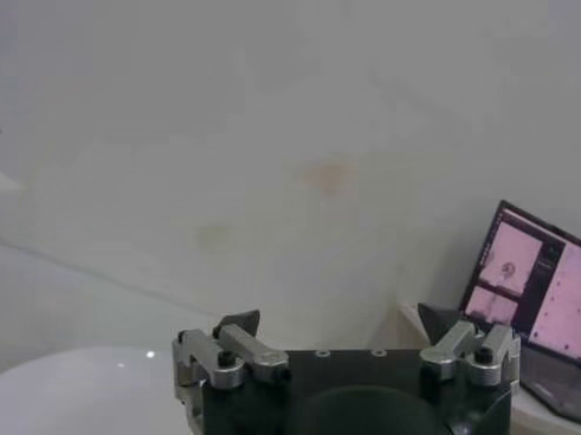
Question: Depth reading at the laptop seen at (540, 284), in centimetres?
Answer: Close to 73.1 cm.

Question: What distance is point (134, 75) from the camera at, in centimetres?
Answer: Somewhere near 68.1 cm.

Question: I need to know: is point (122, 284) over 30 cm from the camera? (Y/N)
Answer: Y

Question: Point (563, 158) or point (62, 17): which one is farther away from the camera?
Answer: The farther one is point (563, 158).

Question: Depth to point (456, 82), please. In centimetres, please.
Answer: Somewhere near 74.7 cm.

